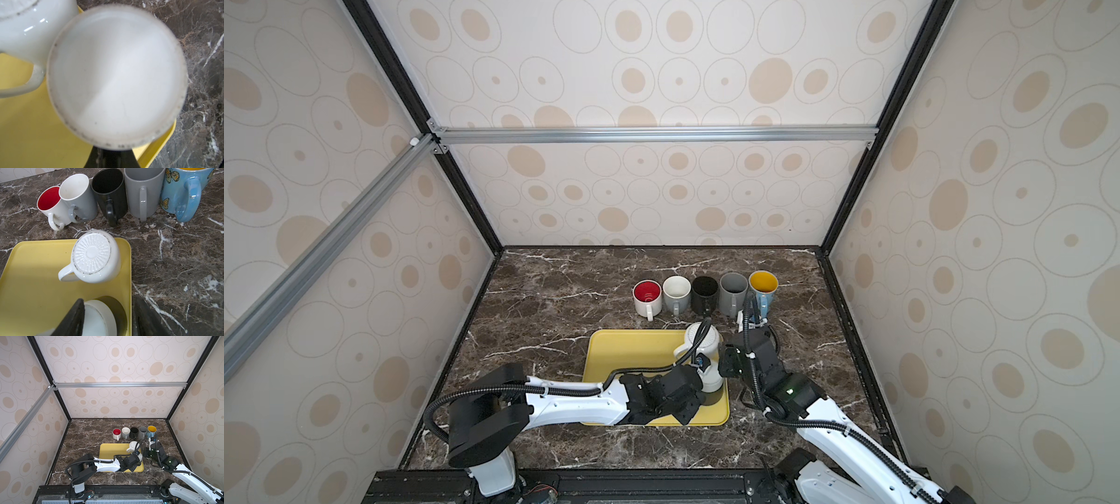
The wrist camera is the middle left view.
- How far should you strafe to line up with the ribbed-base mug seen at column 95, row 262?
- left: 23 mm
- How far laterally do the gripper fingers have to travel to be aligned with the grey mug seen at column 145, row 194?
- right: 69 mm
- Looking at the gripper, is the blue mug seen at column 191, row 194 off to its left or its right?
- right
